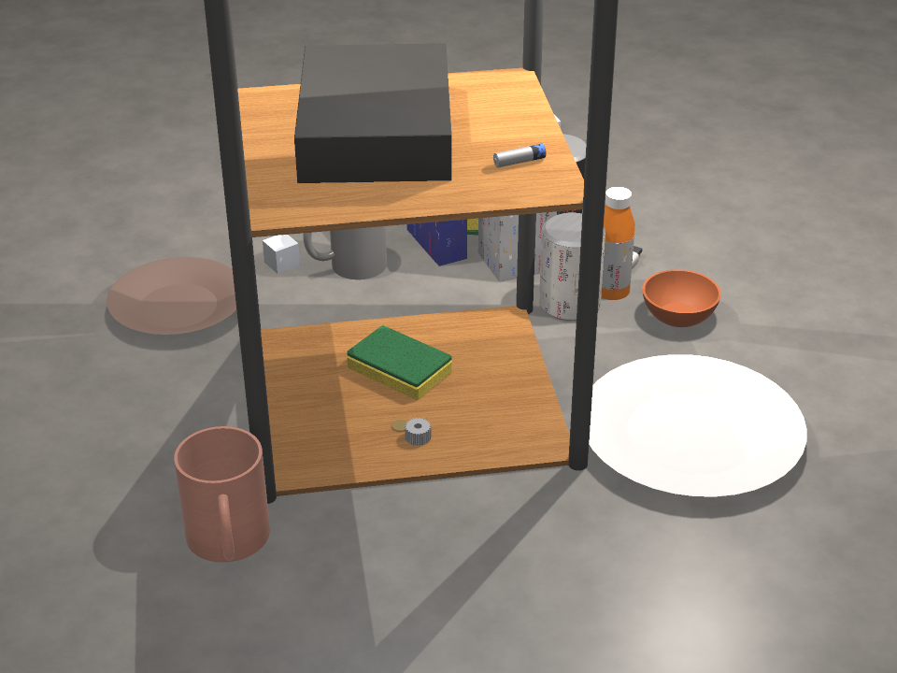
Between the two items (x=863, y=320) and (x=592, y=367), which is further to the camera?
(x=863, y=320)

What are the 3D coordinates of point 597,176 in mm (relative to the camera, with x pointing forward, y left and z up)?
(1354, -135, 145)

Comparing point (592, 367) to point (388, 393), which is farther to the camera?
point (388, 393)

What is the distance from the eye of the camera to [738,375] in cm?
166.6

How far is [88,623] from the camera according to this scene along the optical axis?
1388 millimetres

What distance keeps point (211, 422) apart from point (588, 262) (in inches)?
18.74

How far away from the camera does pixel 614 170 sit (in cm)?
207.2

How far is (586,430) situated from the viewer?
153.1 centimetres

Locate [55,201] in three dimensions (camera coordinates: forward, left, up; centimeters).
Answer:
(201.0, 52.9, 18.2)

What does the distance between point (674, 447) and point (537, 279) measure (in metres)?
0.351

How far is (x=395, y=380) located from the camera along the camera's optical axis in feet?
5.412

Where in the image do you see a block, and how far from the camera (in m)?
(281, 252), 1.852 m

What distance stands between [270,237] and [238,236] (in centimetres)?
54.1

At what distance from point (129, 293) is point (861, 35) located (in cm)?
129.8

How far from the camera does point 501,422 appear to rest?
161.5 cm

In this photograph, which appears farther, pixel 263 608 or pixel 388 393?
pixel 388 393

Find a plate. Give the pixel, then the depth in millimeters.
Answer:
(695, 425), 1613 millimeters

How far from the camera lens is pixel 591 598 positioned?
1.412 metres

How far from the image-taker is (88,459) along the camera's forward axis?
157.8 centimetres
